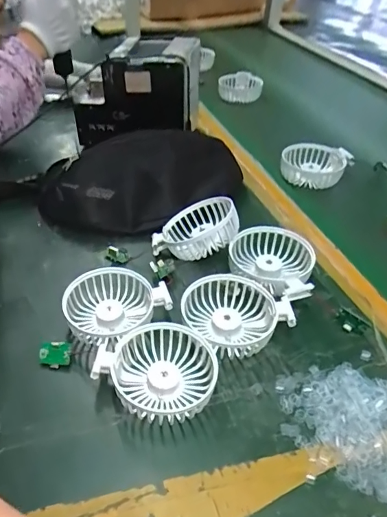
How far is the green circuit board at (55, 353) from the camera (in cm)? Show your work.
Opposite edges: (38, 354), (71, 354)
Real size ~ 3.1 cm
Size in pixels = 71 - 38 = 33 px
Focal length ~ 430 px
Distance = focal length * real size / size in pixels = 430 * 3.1 / 33 = 40.4 cm
